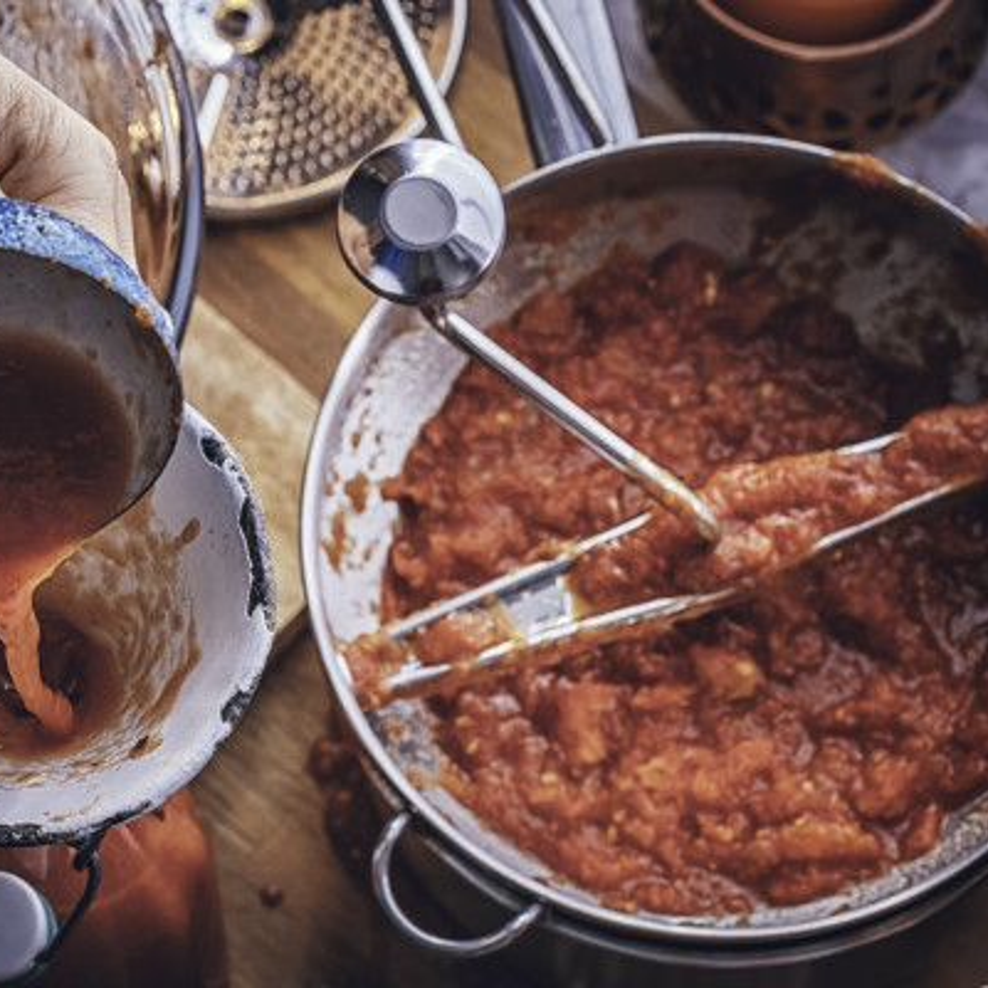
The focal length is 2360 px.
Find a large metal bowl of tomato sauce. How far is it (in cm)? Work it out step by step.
Pixel: (813, 255)
Edge pixels: (487, 952), (821, 151)
Size in pixels = √((821 − 487)² + (952 − 151)²) = 868 px
Real size ≈ 30.7 cm
Distance = focal length × real size / size in pixels = 2360 × 30.7 / 868 = 83.5 cm
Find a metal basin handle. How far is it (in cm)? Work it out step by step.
Pixel: (423, 934)
Edge pixels: (374, 860), (505, 947)
Size in pixels = √((505 − 374)² + (947 − 860)²) = 157 px
Real size ≈ 5.1 cm
Distance = focal length × real size / size in pixels = 2360 × 5.1 / 157 = 76.7 cm
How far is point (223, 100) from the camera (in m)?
0.91
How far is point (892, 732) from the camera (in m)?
0.82
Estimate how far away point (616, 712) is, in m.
0.83
